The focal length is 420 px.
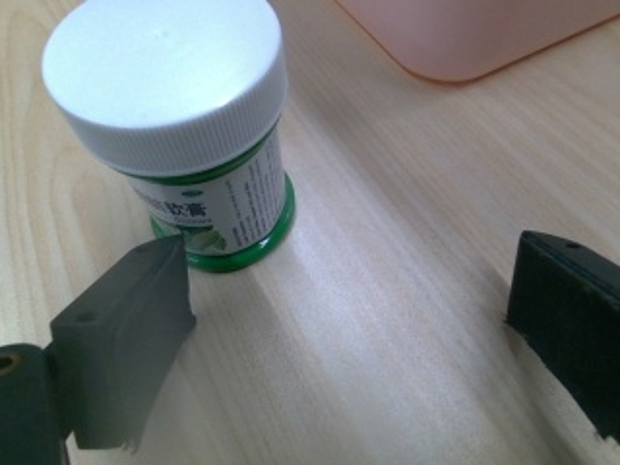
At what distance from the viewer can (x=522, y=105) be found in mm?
135

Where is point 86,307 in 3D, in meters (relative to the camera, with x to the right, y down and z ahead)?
(-0.033, 0.011, 0.063)

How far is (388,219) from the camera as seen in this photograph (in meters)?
0.116

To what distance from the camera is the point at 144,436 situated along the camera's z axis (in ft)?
0.299

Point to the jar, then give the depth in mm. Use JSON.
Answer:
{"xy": [192, 136], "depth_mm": 65}

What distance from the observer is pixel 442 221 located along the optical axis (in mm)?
115

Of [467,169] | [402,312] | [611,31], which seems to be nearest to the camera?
[402,312]

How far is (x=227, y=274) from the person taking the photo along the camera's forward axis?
109mm

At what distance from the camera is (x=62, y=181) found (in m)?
0.124

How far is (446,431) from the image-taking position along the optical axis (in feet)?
0.295

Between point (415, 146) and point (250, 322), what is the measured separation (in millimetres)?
72

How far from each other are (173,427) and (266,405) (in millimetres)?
21

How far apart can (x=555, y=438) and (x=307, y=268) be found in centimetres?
6.7

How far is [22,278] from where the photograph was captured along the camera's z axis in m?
0.109

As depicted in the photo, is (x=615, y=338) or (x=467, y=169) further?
(x=467, y=169)

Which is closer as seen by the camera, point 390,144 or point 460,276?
point 460,276

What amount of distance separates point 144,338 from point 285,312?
1.60 inches

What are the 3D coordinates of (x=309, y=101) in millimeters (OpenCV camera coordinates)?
(0, -43, 138)
